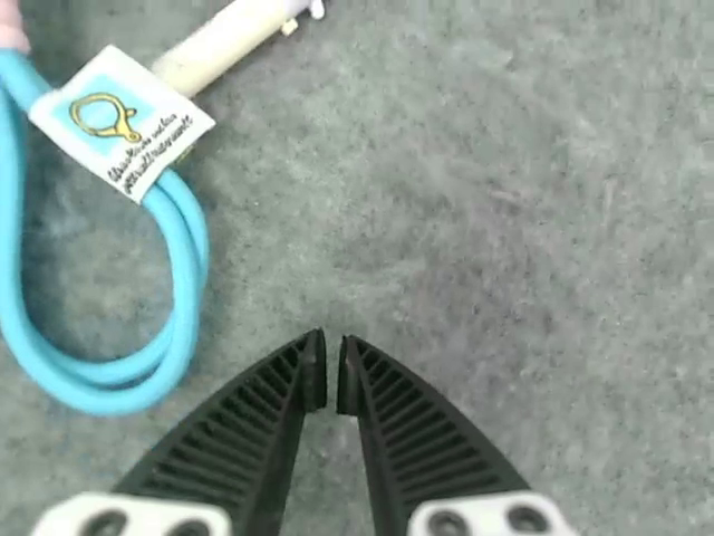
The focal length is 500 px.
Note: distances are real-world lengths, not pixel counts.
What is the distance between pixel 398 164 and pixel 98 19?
0.090 meters

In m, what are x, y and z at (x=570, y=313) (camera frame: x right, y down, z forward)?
(0.069, 0.015, 0.172)

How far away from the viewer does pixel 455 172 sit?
162 millimetres

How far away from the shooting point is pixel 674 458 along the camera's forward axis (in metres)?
0.180

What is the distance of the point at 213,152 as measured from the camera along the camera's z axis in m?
0.139

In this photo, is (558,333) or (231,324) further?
(558,333)

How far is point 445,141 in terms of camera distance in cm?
16.2

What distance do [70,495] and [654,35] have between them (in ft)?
0.813

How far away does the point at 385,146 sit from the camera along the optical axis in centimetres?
15.5

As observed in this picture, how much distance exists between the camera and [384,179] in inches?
6.05

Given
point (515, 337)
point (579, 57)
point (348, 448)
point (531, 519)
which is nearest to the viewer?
point (531, 519)

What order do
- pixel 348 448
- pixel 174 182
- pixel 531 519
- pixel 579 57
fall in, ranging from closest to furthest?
pixel 531 519 < pixel 174 182 < pixel 348 448 < pixel 579 57

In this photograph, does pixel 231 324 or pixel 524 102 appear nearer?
pixel 231 324

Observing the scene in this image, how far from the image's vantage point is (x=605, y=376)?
0.174 metres

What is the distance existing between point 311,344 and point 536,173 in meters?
0.102

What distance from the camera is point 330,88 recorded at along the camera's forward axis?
5.96 inches

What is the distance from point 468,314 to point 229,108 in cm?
9.4

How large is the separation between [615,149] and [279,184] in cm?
12.5

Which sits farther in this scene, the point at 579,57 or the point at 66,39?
the point at 579,57

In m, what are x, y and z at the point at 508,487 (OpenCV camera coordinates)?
(0.023, 0.036, 0.083)

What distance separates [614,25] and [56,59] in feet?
0.620

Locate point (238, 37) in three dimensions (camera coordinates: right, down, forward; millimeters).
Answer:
(-35, -63, 137)

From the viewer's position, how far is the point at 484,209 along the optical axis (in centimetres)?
16.4
